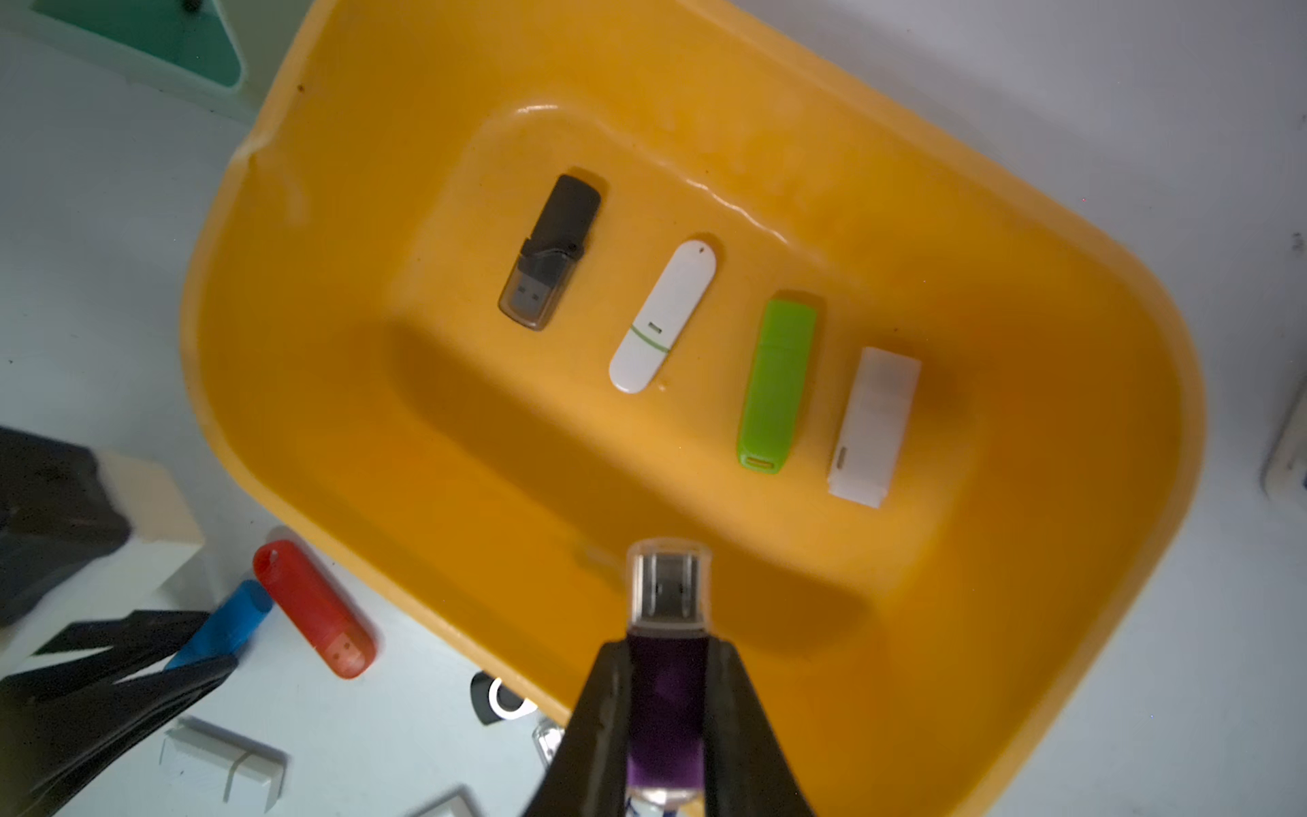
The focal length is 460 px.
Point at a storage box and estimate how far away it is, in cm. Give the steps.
Pixel: (1060, 636)
Edges: (256, 124), (1103, 642)
Size in the image = sqrt((1103 - 256)**2 + (642 - 124)**2) = 993 px
Physical size ~ 24.4 cm
Distance = focal length * physical size / size in the image = 460 * 24.4 / 993 = 11.3 cm
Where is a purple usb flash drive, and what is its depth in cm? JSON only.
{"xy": [668, 700], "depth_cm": 8.6}
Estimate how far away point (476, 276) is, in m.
0.181
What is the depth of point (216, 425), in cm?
12.2
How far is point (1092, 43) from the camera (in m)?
0.163
